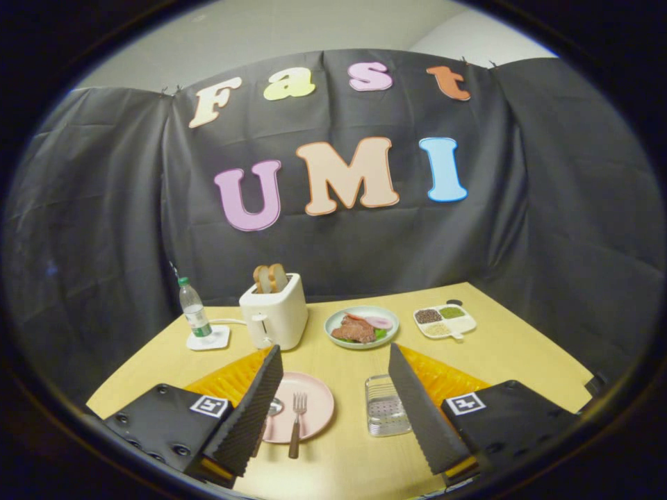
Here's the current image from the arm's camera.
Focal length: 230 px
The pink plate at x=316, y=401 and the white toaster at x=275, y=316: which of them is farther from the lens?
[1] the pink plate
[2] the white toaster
[2] the white toaster
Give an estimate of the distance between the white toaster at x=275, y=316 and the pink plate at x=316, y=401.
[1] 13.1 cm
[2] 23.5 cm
[2] 23.5 cm
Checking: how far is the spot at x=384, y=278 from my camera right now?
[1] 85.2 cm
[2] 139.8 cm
[1] 85.2 cm
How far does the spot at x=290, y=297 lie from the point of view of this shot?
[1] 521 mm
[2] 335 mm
[1] 521 mm
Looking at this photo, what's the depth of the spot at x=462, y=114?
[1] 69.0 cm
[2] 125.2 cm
[1] 69.0 cm
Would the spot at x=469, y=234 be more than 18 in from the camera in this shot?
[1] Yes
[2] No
[1] Yes
